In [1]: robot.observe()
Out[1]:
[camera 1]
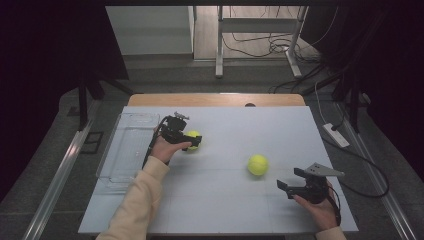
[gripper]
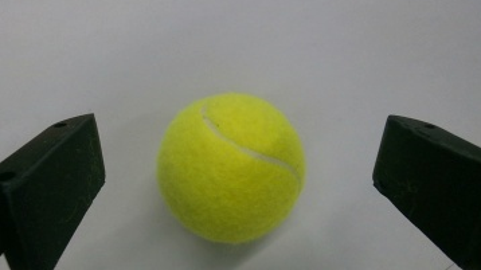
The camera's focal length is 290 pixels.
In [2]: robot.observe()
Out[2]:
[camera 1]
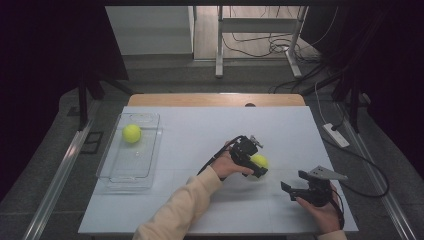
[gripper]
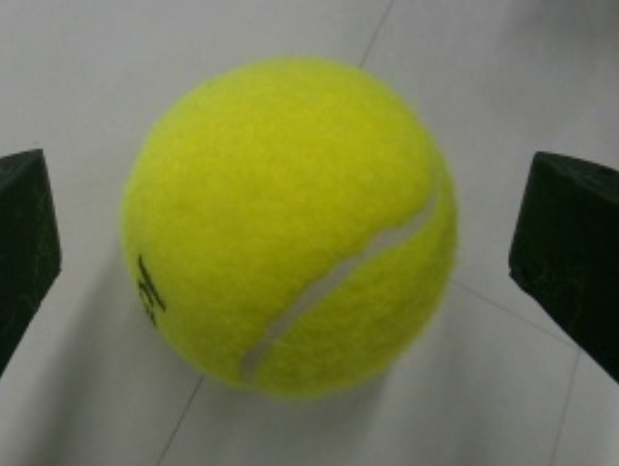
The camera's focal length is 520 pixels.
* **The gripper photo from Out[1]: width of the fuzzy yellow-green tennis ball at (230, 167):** 60 millimetres.
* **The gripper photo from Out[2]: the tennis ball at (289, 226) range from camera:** 77 millimetres.
